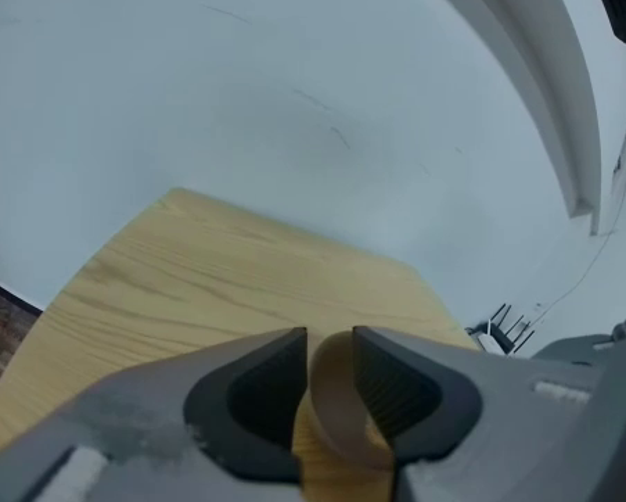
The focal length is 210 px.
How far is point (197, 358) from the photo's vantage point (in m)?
0.072

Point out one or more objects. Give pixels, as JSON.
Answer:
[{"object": "thin brown bowl wall", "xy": [335, 415]}]

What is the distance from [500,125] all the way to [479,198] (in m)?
0.214

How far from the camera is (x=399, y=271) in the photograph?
478 millimetres

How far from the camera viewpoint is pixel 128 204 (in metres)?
0.324

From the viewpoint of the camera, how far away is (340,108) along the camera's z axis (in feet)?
1.015

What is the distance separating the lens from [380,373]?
3.43 inches

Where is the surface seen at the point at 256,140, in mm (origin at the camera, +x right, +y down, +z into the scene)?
(-97, -183, 315)

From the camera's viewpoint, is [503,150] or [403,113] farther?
[503,150]

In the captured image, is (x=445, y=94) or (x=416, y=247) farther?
(x=416, y=247)

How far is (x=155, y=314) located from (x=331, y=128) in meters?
0.365

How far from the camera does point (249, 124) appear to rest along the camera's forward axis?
0.298m

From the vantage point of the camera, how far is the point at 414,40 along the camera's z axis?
0.802 feet

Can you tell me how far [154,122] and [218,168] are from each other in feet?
0.450

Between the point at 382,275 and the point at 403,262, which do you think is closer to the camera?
the point at 382,275

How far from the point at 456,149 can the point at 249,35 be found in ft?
1.584

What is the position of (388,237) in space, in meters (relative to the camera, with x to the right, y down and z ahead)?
(0.184, -0.029, 0.490)

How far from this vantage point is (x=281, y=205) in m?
0.391
